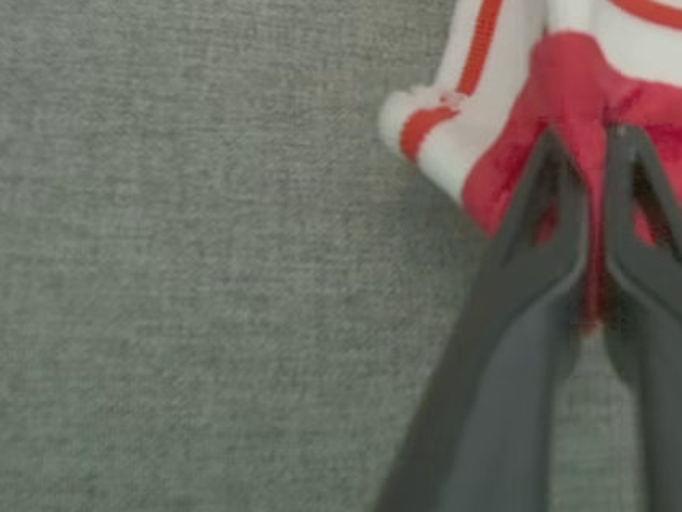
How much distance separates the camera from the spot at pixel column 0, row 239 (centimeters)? About 12.7 centimeters
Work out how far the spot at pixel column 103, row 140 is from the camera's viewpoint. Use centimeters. About 13.1 centimeters
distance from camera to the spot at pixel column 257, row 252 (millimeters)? About 127 millimeters
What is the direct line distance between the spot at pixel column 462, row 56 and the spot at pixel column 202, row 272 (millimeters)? About 53 millimeters
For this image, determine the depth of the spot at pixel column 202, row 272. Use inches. About 5.0 inches
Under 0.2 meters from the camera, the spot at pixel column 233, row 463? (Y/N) Y
